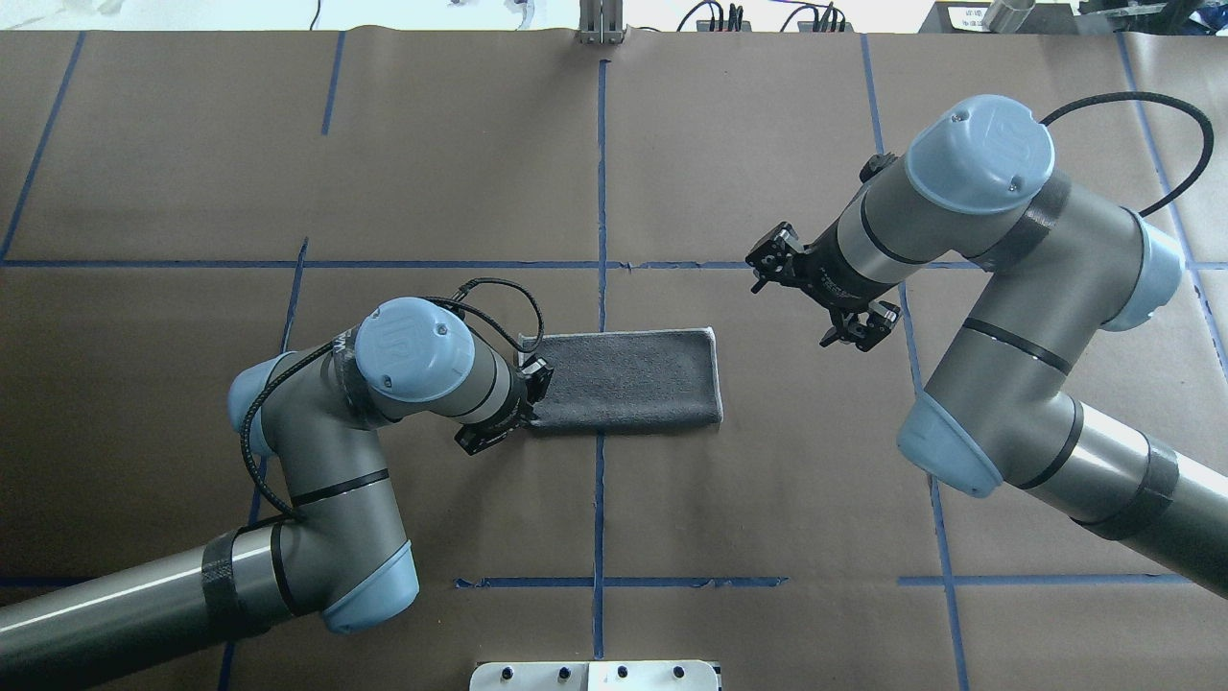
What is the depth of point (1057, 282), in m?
0.441
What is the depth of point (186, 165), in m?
0.943
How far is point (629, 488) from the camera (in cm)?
79.2
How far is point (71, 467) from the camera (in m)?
0.793
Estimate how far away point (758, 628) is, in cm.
74.0
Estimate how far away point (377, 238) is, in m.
0.908
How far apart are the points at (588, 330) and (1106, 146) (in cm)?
80.4
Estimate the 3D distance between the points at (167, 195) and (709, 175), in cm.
75.5
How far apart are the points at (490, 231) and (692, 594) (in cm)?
53.1
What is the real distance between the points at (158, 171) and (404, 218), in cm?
35.5
